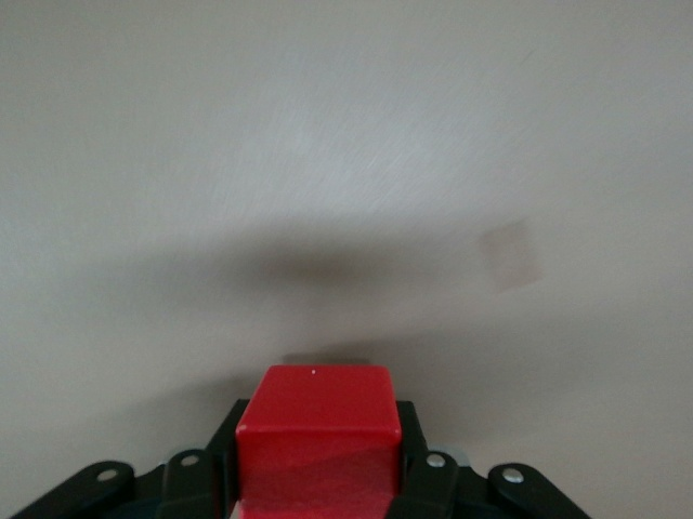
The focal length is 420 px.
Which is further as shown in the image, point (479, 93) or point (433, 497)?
point (479, 93)

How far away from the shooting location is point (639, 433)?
0.195 metres

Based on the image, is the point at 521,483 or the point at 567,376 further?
the point at 567,376

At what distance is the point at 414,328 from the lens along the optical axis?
184mm

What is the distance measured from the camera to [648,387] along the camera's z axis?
19.3 cm

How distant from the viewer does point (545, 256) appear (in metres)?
0.183

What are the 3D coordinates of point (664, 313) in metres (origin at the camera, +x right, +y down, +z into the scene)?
(0.143, 0.022, 0.189)

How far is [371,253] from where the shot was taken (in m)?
0.179

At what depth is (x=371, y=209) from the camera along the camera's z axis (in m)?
0.177

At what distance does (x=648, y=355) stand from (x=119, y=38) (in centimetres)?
26.4

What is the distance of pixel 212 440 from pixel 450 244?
11.8 centimetres

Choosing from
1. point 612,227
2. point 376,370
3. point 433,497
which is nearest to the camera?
point 433,497

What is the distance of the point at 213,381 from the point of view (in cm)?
18.2

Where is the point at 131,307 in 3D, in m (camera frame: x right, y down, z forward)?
(-0.092, 0.018, 0.177)

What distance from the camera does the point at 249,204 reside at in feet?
0.572

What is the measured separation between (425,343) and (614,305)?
0.287ft

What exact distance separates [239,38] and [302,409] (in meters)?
0.144

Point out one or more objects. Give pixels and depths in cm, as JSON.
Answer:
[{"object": "red block", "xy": [316, 422], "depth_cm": 12.6}]
